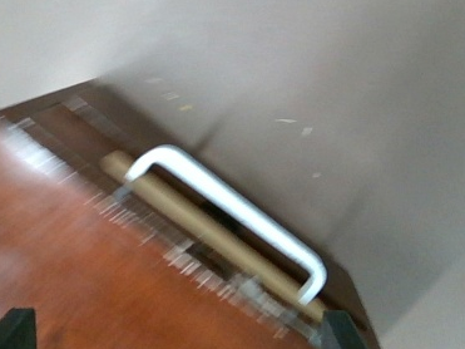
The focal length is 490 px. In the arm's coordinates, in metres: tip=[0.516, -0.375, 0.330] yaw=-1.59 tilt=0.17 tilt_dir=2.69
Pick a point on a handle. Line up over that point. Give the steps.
Handle: at (169, 157)
Spot straight below the gripper: (224, 118)
Offset right in the picture ≈ -0.031 m
Offset up in the picture ≈ 0.004 m
Picture right, in the arm's axes = (cos(yaw), sin(yaw)) = (cos(-1.59), sin(-1.59)) = (-0.019, -1.000)
Picture up, in the arm's axes = (-sin(yaw), cos(yaw)) = (1.000, -0.019)
Move = offset right × picture right + offset up × picture up = -0.031 × (-0.019, -1.000) + 0.004 × (1.000, -0.019) = (0.005, 0.031) m
Goal = tip + move = (0.516, -0.375) + (0.005, 0.031) = (0.521, -0.344) m
Length of the move = √(0.005² + 0.031²) = 0.031 m
Lined up already (within 0.02 m)? 0.031 ≥ 0.02, so no
